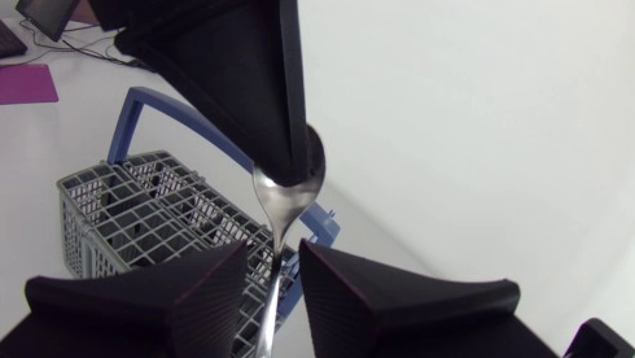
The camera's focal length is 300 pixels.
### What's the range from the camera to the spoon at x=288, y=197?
4.5in

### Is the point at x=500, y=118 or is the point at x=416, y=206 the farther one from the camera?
The point at x=416, y=206

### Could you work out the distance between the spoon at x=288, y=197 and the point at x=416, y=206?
25.4in

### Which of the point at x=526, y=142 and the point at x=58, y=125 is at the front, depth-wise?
The point at x=58, y=125

